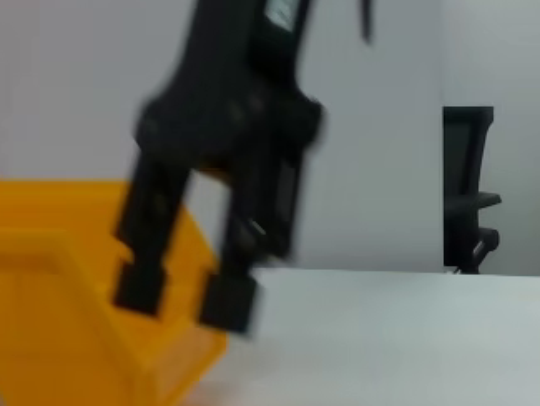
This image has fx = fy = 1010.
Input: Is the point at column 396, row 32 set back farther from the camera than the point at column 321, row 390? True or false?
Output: true
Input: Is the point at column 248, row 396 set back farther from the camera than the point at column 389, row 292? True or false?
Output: false
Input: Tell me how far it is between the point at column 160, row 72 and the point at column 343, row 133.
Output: 16 centimeters
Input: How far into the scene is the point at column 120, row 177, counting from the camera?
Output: 88 centimeters
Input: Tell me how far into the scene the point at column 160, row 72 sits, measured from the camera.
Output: 86 centimeters
